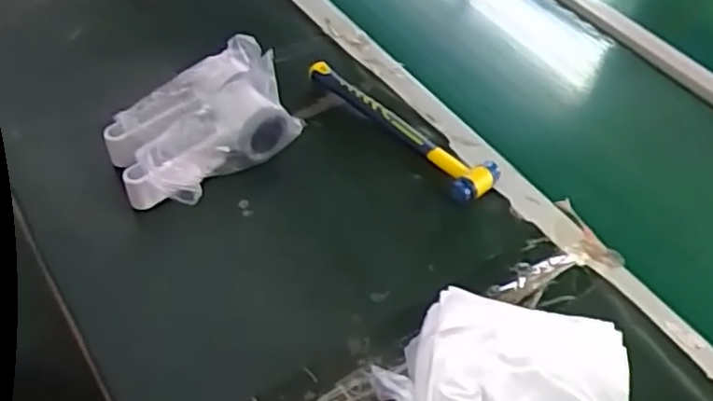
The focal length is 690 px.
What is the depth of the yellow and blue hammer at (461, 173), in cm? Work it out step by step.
Edge pixels: (308, 71), (495, 183)
True size across the line of sight ≈ 23.1 cm
Apparent size = sqrt((495 - 308)^2 + (183 - 71)^2) = 218 px
Distance = focal length * true size / apparent size = 690 * 23.1 / 218 = 73.1 cm
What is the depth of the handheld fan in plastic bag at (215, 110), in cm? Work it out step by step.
Edge pixels: (123, 183), (276, 80)
True size across the line of sight ≈ 17.9 cm
Apparent size = sqrt((276 - 123)^2 + (183 - 80)^2) = 184 px
Distance = focal length * true size / apparent size = 690 * 17.9 / 184 = 67.1 cm
